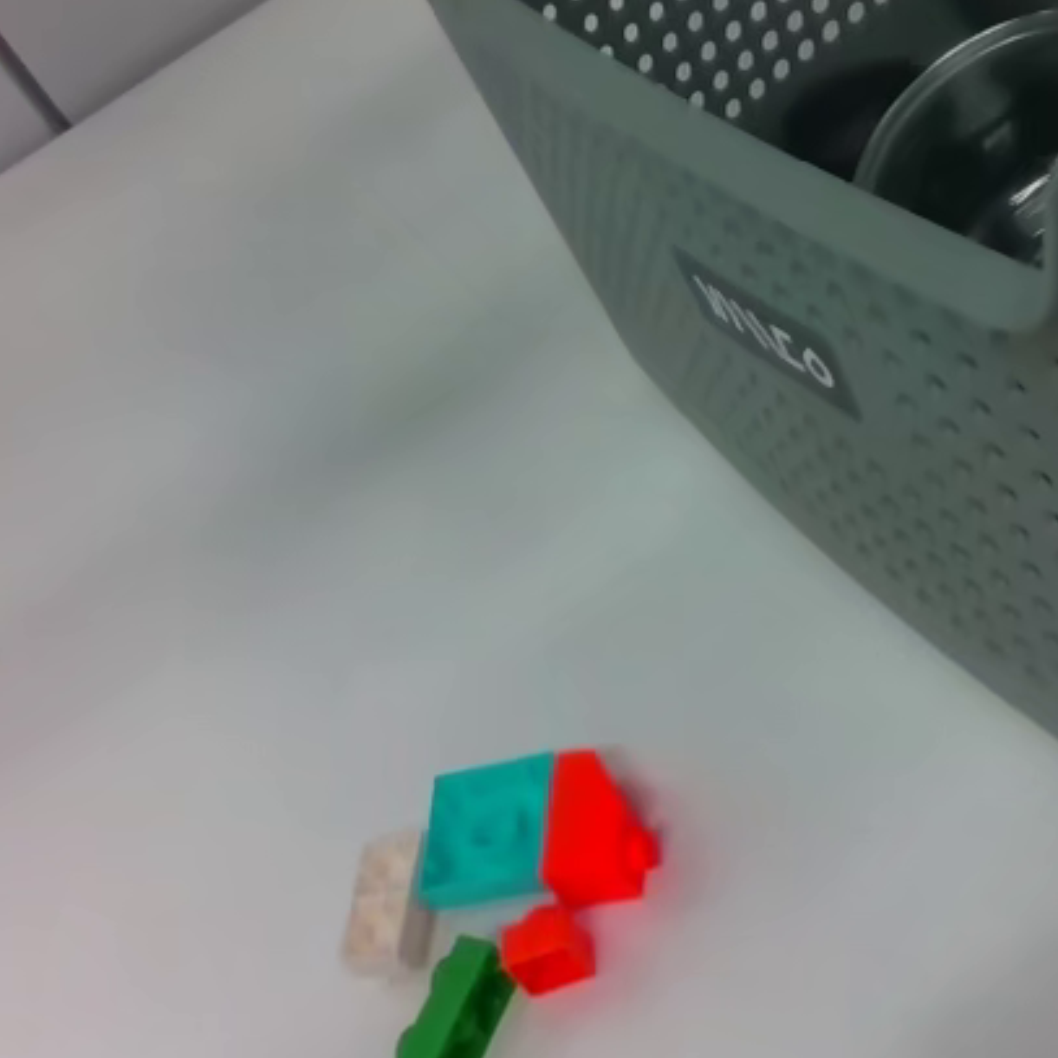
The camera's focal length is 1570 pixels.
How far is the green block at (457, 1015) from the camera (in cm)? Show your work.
True size ≈ 1.6 cm
Opposite edges: (426, 1000), (491, 1032)
Size in pixels = √((491 − 426)² + (1032 − 1000)²) = 72 px
Distance = focal length × true size / size in pixels = 1570 × 1.6 / 72 = 34.9 cm
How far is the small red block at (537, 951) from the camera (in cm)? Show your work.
True size ≈ 1.8 cm
Opposite edges: (502, 963), (586, 935)
Size in pixels = √((586 − 502)² + (963 − 935)²) = 89 px
Distance = focal length × true size / size in pixels = 1570 × 1.8 / 89 = 31.8 cm
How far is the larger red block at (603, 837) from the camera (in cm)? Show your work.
True size ≈ 2.7 cm
Opposite edges: (596, 902), (610, 776)
Size in pixels = √((610 − 596)² + (902 − 776)²) = 127 px
Distance = focal length × true size / size in pixels = 1570 × 2.7 / 127 = 33.4 cm
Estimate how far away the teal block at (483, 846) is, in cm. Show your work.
True size ≈ 3.2 cm
Opposite edges: (479, 902), (491, 764)
Size in pixels = √((491 − 479)² + (902 − 764)²) = 139 px
Distance = focal length × true size / size in pixels = 1570 × 3.2 / 139 = 36.1 cm
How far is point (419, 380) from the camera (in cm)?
49.9
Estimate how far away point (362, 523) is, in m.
0.463
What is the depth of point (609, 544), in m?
0.419
